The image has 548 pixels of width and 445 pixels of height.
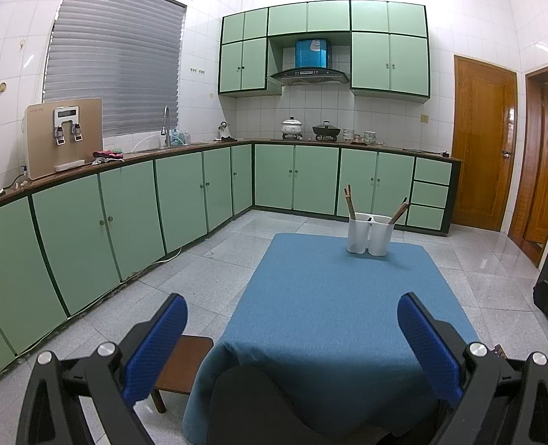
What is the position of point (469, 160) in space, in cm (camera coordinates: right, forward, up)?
(223.6, 227.3, 72.9)

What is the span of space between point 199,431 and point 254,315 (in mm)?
330

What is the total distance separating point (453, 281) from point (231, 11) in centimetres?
387.4

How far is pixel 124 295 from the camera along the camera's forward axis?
135.9cm

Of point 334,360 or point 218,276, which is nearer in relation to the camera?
point 334,360

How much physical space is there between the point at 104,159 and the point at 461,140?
130.94 inches

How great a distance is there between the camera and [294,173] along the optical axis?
104.35 inches

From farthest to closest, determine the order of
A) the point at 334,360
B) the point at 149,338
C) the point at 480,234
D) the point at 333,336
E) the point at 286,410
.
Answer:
the point at 480,234, the point at 333,336, the point at 334,360, the point at 286,410, the point at 149,338

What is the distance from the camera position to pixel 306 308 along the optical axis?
587 mm

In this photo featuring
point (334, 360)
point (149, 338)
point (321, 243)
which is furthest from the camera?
point (321, 243)

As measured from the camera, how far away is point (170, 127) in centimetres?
227.3

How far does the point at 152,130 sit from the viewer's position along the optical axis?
6.777 ft

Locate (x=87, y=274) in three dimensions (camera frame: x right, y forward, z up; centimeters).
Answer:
(-106.7, 115.5, -28.5)

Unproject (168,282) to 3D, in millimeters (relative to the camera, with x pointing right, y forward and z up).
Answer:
(-692, 1546, -386)

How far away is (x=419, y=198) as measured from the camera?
220.0 cm

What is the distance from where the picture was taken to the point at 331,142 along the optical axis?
2565 millimetres

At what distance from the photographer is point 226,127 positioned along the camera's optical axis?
2929 mm

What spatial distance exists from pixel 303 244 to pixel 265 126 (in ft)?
8.583

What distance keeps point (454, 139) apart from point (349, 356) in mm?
2900

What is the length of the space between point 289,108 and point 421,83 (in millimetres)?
1620

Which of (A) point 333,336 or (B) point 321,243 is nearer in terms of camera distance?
(A) point 333,336

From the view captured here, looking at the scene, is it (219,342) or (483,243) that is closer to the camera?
(219,342)

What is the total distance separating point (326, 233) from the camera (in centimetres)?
231.3
